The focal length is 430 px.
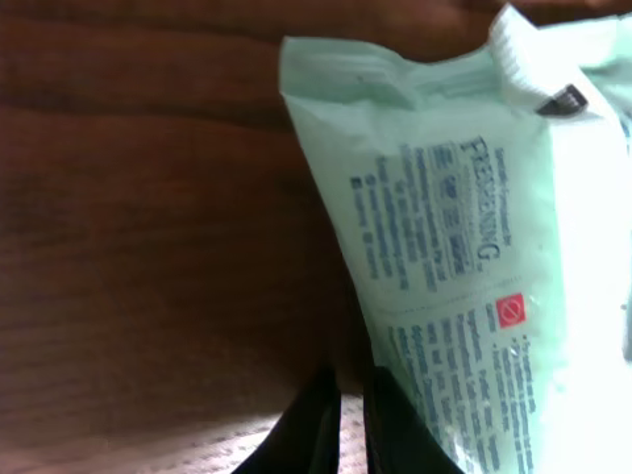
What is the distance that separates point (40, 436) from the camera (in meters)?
0.087

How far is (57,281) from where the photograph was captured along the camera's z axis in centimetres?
8.2

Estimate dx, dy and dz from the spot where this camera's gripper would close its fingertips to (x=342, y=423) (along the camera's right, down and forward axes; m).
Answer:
(0.001, 0.009, 0.002)

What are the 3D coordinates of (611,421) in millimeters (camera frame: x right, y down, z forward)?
(62, 39, 84)

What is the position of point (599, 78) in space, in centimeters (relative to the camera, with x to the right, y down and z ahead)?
(5.9, -3.3, 8.4)

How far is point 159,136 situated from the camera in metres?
0.080

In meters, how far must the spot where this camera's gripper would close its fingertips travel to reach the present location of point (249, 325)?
0.025

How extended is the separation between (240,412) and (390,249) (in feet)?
0.168

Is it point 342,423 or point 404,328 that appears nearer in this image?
point 404,328

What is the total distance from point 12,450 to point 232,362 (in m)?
0.044

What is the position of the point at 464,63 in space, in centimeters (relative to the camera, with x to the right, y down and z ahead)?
(2.8, -3.3, 8.0)

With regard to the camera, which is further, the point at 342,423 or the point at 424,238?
the point at 342,423

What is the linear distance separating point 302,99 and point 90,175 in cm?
4.0

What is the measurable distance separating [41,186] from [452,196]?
0.072m

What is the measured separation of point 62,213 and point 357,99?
57 mm

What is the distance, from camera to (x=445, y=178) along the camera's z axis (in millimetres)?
72

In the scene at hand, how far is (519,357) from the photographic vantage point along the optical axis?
0.077m

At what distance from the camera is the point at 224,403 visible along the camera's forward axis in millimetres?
93

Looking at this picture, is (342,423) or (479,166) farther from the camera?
(342,423)

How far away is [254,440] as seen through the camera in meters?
0.097

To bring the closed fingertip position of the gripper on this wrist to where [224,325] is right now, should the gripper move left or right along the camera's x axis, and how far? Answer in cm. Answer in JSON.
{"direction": "left", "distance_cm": 2.4}

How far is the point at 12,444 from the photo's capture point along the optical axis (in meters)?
0.086

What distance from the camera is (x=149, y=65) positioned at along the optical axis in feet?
0.254
